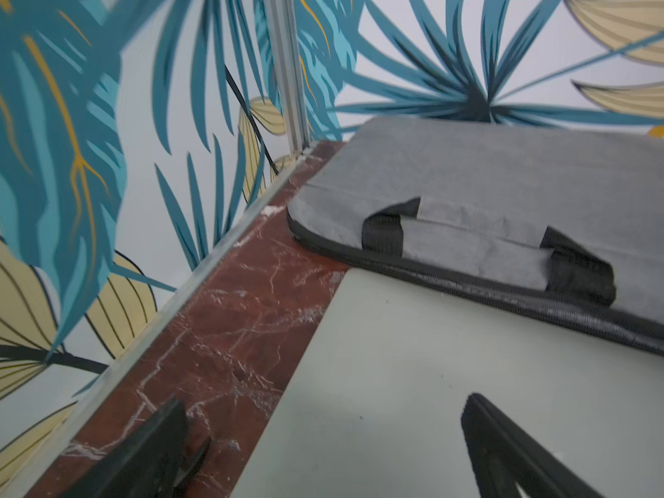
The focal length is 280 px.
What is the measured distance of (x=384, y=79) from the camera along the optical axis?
0.450 metres

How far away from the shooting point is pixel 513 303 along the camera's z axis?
0.727ft

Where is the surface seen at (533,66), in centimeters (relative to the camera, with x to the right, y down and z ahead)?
(27.2, -23.1, 38.4)

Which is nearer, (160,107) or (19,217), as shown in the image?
(19,217)

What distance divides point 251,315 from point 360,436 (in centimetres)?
13.3

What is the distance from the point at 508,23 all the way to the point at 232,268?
451mm

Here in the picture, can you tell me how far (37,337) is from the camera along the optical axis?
220 millimetres

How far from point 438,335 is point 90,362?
1.054 ft

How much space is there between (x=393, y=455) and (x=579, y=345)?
152mm

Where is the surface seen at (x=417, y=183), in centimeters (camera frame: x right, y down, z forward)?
(9.8, -7.1, 32.6)

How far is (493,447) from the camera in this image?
0.263 ft

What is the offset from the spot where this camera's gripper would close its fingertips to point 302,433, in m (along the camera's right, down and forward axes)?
(-0.016, 0.059, 0.081)

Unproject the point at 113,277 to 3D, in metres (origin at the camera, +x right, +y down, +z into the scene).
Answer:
(-0.217, 0.027, 0.270)

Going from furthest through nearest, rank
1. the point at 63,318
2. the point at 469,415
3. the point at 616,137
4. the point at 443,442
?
the point at 616,137 → the point at 63,318 → the point at 443,442 → the point at 469,415

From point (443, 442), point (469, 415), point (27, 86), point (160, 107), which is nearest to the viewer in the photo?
point (469, 415)

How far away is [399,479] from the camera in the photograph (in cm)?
15.7

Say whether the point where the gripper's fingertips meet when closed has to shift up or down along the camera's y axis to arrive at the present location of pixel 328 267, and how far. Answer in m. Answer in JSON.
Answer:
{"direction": "up", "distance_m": 0.032}

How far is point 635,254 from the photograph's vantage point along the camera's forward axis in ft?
0.774

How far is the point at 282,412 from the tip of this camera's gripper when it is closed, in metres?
0.109

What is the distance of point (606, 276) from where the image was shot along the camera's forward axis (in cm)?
20.7

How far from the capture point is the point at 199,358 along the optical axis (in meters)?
0.228

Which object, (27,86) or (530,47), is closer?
(27,86)

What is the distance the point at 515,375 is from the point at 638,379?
7.2 cm

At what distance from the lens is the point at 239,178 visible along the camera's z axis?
1.400 ft

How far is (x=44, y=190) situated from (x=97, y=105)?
79mm

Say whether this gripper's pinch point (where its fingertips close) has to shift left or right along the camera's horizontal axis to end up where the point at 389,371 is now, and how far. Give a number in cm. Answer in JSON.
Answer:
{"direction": "right", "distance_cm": 4.4}

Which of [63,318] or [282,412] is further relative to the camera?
[63,318]
